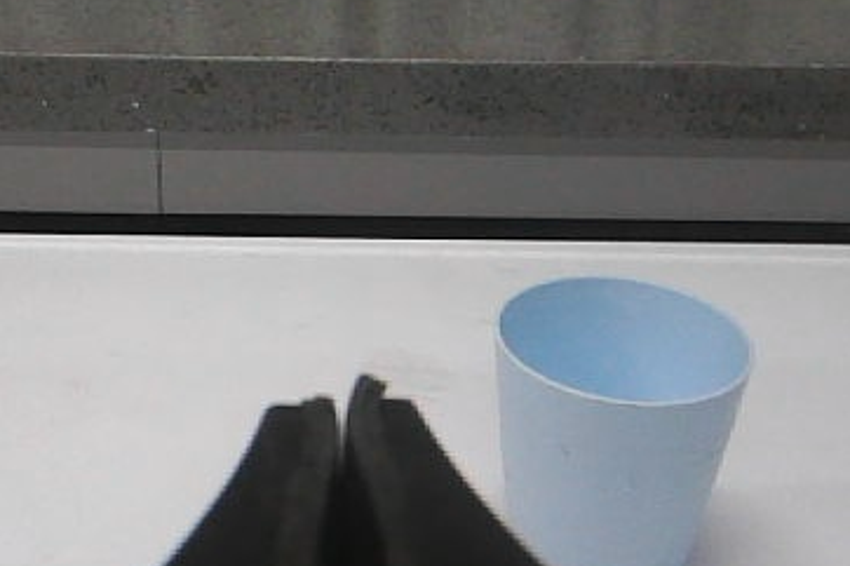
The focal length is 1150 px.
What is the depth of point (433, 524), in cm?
9.1
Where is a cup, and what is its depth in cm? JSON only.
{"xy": [621, 369], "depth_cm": 39.2}
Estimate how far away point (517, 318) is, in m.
0.375
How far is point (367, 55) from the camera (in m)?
0.563
